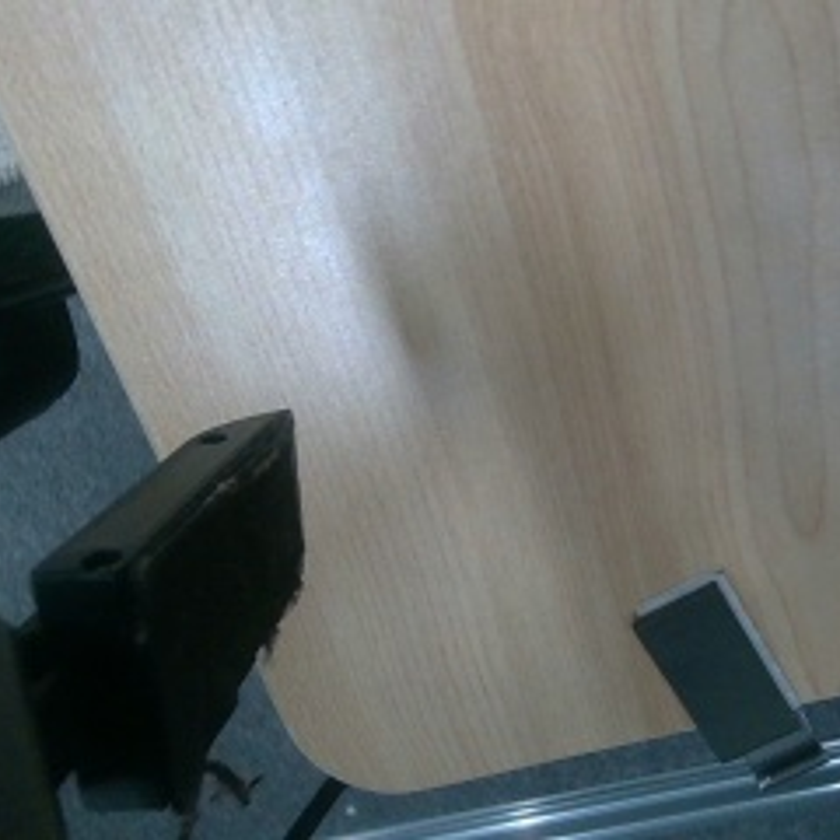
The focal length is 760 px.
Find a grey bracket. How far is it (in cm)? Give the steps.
Location: (726, 670)
Edge pixels: (687, 708), (772, 659)
Span in the image = √((772 − 687)² + (708 − 659)²) = 98 px
Actual span ≈ 2.1 cm
Depth = focal length × actual span / span in the image = 760 × 2.1 / 98 = 16.3 cm
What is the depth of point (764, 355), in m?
0.140
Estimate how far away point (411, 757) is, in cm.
17.1
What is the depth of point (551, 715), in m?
0.168
